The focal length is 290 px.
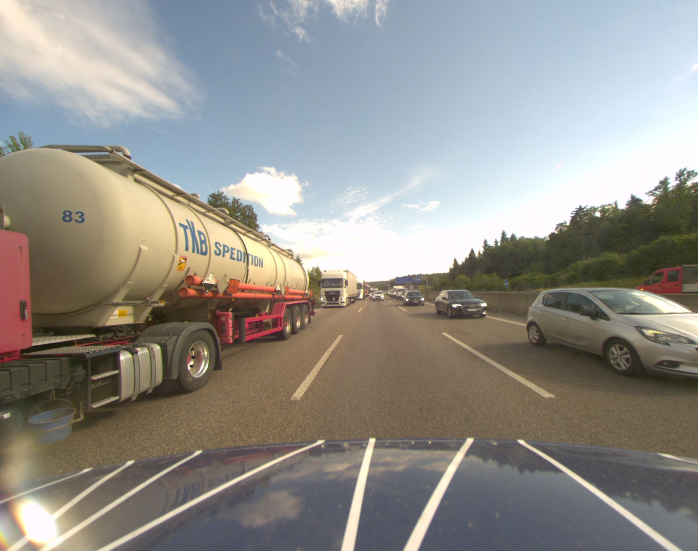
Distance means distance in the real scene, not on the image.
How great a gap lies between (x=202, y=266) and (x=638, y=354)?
24.0ft

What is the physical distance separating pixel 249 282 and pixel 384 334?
17.4 ft

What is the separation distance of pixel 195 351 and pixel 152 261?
1.54 meters

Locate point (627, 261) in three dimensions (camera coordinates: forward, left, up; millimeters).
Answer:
(38021, -39779, 2051)

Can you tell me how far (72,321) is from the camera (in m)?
3.90

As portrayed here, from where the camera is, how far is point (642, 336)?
407cm

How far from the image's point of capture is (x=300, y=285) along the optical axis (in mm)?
12311

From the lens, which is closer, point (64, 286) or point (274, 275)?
point (64, 286)

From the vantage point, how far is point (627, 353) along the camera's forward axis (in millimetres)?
4120

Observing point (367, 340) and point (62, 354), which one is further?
point (367, 340)

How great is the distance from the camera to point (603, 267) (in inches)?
1665

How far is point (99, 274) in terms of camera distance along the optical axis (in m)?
3.77

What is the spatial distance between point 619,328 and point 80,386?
7361 millimetres

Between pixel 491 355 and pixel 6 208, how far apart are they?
8270 millimetres

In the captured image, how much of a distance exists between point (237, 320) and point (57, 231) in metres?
6.75

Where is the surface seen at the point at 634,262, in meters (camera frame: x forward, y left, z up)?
(36.97, -39.71, 1.89)

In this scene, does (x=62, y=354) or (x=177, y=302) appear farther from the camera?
(x=177, y=302)

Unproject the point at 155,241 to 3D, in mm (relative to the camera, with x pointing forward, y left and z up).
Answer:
(4461, 2750, 472)

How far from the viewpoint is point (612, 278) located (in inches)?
1541

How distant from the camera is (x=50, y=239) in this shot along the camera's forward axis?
3626 mm

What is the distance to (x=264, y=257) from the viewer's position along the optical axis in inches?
350

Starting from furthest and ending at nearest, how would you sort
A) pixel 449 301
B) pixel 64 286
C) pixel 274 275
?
1. pixel 449 301
2. pixel 274 275
3. pixel 64 286

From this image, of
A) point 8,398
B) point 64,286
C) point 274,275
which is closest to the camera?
point 8,398
